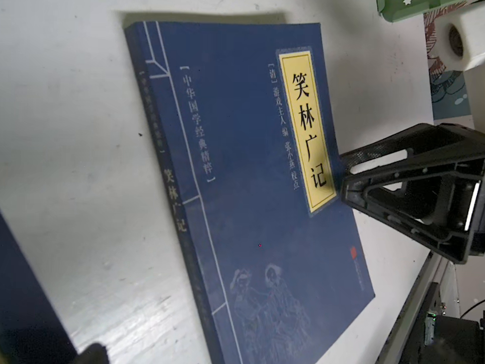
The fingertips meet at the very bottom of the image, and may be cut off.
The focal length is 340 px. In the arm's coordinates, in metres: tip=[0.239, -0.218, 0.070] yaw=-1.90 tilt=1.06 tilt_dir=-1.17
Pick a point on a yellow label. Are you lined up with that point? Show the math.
Yellow label: at (296, 62)
Going straight down, the gripper lands at: (135, 324)
Offset right in the image: about 0.089 m
Offset up in the image: about 0.127 m
Image right, in the arm's axes = (cos(yaw), sin(yaw)) = (cos(-1.90), sin(-1.90)) = (-0.323, -0.946)
Image up, in the arm's axes = (-sin(yaw), cos(yaw)) = (0.946, -0.323)
Move = offset right * image right + offset up * image up = 0.089 * (-0.323, -0.946) + 0.127 * (0.946, -0.323) = (0.091, -0.125) m
Goal = tip + move = (0.239, -0.218) + (0.091, -0.125) = (0.330, -0.343) m
Distance to move = sqrt(0.091^2 + (-0.125)^2) = 0.155 m
Lined up (within 0.02 m)? 0.155 >= 0.02, so no
